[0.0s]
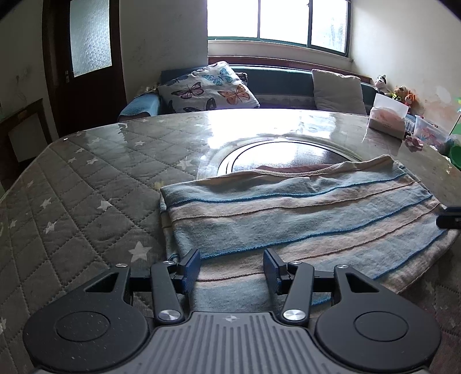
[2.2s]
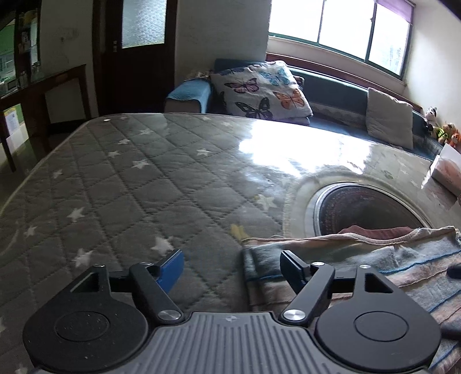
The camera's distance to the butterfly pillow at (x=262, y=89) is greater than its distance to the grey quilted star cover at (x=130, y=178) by 1002 millimetres.
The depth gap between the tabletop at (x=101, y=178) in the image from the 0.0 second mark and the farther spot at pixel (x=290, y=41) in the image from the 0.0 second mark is 1824 millimetres.
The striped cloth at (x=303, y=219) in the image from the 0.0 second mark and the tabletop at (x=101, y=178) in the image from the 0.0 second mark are 288 millimetres apart.
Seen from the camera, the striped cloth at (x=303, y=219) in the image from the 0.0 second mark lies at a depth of 214 millimetres.
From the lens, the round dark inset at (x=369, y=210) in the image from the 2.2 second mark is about 272 millimetres away.
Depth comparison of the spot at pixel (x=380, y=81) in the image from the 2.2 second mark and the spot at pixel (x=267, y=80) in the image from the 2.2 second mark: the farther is the spot at pixel (x=380, y=81) in the image from the 2.2 second mark.
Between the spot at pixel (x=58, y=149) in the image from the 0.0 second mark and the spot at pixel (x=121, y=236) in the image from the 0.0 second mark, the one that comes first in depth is the spot at pixel (x=121, y=236) in the image from the 0.0 second mark.
